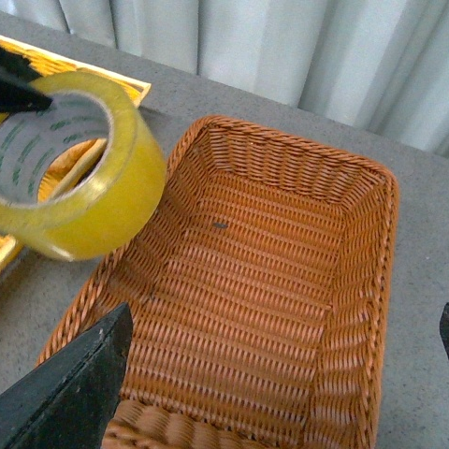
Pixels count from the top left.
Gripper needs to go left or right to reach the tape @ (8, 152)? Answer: Left
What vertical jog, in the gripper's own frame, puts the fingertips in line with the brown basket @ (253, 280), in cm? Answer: Down: 16.3 centimetres
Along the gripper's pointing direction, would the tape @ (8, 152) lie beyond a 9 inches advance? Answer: Nope
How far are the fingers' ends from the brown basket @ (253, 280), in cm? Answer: Around 27.7 centimetres
